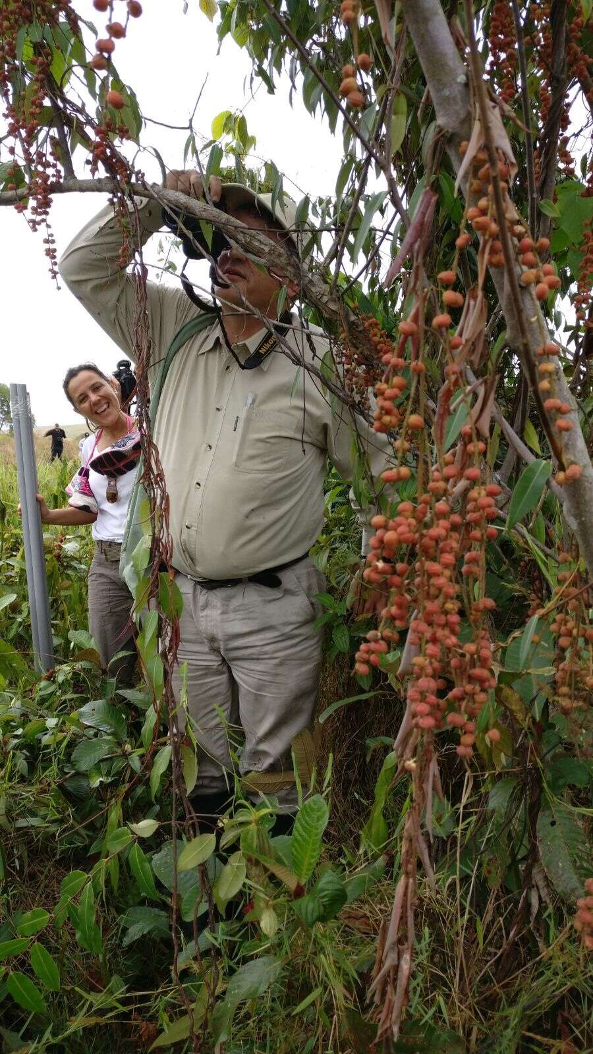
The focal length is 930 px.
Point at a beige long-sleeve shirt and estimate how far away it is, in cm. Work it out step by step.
Pixel: (225, 421)
Endpoints: (95, 219), (307, 547)
Apparent size = √((307 - 95)² + (547 - 219)²) = 391 px
Actual size ≈ 96.4 cm
Distance = focal length × actual size / apparent size = 930 × 96.4 / 391 = 229.3 cm
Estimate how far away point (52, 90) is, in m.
1.757
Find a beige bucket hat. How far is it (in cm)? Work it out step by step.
Pixel: (263, 203)
Endpoints: (223, 187), (296, 221)
Apparent size = √((296 - 223)² + (221 - 187)²) = 81 px
Actual size ≈ 18.3 cm
Distance = focal length × actual size / apparent size = 930 × 18.3 / 81 = 210.1 cm
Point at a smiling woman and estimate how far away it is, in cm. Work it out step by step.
Pixel: (103, 508)
Endpoints: (91, 363), (119, 682)
Apparent size = √((119 - 91)² + (682 - 363)²) = 320 px
Actual size ≈ 110.9 cm
Distance = focal length × actual size / apparent size = 930 × 110.9 / 320 = 322.3 cm
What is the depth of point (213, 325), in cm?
239.0
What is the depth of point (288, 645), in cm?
237.9
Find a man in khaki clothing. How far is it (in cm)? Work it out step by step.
Pixel: (234, 483)
Endpoints: (192, 172), (277, 831)
Apparent size = √((277 - 192)² + (831 - 172)²) = 664 px
Actual size ≈ 166.4 cm
Distance = focal length × actual size / apparent size = 930 × 166.4 / 664 = 233.1 cm
